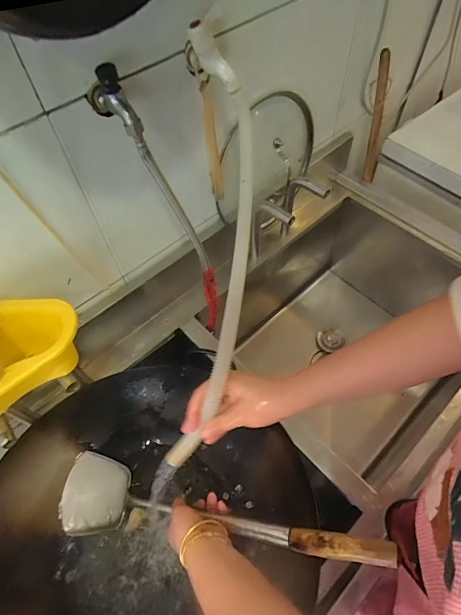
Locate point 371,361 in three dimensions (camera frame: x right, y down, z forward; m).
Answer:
(0.155, 0.060, 0.410)

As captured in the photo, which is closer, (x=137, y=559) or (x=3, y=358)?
(x=3, y=358)

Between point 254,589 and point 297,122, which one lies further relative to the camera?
point 297,122

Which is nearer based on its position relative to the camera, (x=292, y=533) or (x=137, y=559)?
(x=292, y=533)

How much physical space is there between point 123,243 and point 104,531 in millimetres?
477

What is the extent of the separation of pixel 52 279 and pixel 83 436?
0.289 m

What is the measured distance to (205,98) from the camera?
0.475 m

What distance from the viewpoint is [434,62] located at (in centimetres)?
77.4

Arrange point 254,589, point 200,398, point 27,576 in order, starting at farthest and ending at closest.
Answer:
point 27,576 > point 200,398 > point 254,589

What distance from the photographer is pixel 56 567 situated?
586 mm

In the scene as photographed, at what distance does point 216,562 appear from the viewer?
392mm

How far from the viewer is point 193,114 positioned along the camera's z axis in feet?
1.666

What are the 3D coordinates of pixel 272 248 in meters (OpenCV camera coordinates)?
(0.096, -0.135, 0.853)

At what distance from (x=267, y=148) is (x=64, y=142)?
315 mm

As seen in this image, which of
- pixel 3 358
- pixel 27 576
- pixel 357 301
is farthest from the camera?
pixel 357 301

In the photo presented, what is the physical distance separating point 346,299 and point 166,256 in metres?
0.624

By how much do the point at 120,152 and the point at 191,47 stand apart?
0.473ft

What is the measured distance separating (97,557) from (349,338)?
75.1cm

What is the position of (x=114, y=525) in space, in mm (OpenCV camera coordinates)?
(-193, 364, 619)

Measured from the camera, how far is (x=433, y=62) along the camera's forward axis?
773mm

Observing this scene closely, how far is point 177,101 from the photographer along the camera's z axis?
19.40 inches

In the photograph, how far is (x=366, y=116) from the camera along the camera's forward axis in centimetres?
77.6

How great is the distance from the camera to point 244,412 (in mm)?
438
